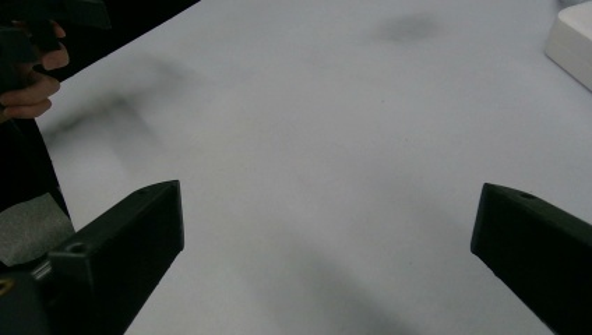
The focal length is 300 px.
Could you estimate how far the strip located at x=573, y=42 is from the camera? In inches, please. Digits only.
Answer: 7.7
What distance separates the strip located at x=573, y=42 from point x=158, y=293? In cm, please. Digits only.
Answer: 30.9
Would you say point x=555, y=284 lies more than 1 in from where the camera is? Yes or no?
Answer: yes
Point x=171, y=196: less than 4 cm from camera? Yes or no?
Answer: no
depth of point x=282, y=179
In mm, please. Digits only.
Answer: 219
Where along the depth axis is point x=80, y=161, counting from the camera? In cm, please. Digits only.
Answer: 31.6
